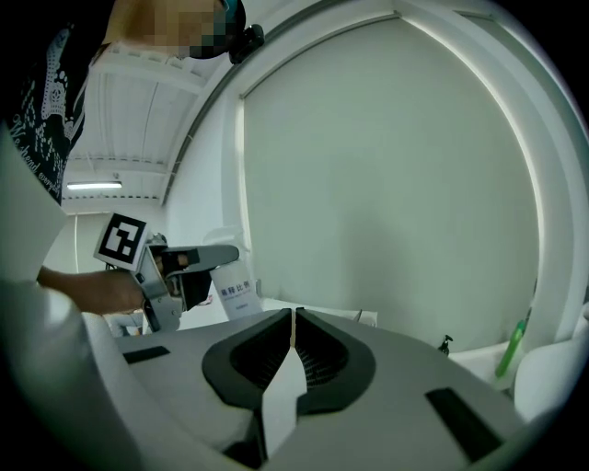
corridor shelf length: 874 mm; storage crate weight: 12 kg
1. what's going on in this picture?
a fisheye view of a bright room where a person in a dark printed top is using a hand-held gripper with a square marker on it, in front of a large pale blind.
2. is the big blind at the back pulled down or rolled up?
the blind is pulled down.
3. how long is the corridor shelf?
874 mm
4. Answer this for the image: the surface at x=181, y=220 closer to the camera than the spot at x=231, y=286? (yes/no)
no
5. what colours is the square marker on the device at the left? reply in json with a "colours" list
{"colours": ["black", "white"]}
